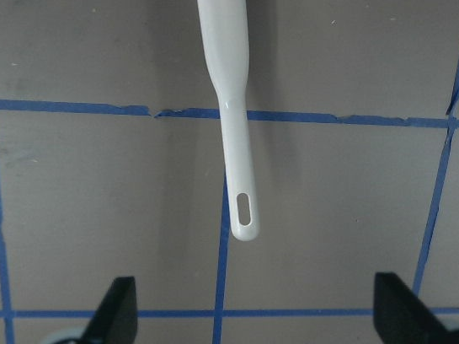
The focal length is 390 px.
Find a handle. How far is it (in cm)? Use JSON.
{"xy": [236, 142], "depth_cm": 33.3}
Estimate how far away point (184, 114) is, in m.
0.392
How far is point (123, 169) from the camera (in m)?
0.402
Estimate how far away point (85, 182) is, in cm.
40.3
